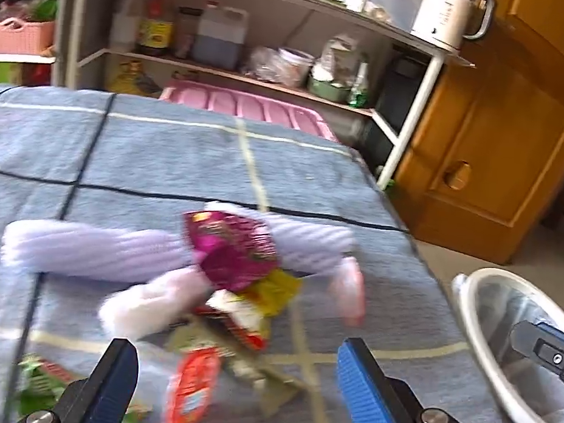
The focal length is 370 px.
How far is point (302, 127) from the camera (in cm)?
111.2
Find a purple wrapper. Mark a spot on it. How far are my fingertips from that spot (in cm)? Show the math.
Where the fingertips would meet: at (239, 343), depth ~ 13.1 cm
Purple wrapper: at (236, 255), depth ~ 19.6 cm
Ahead = object depth - fingertip depth = 19.6 - 13.1 = 6.5 cm
Right of the fingertips ~ -0.2 cm
Down from the fingertips ~ -3.0 cm
Distance = sqrt(ahead**2 + right**2 + down**2) = sqrt(6.5**2 + (-0.2)**2 + (-3.0)**2) = 7.2 cm
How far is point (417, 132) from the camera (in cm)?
117.6
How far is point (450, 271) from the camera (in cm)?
131.7
